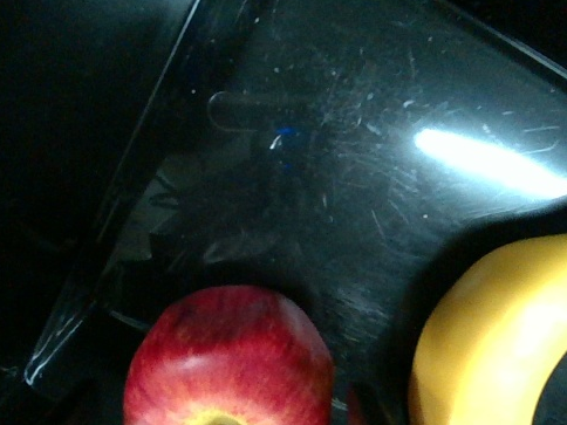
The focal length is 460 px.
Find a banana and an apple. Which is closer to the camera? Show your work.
Banana: at (501, 329), depth ~ 14.4 cm
Apple: at (229, 388), depth ~ 12.2 cm
Comparison: 12.2 < 14.4
Answer: apple
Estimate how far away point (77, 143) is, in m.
0.135
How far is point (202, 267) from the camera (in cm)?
18.3
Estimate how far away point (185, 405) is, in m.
0.125
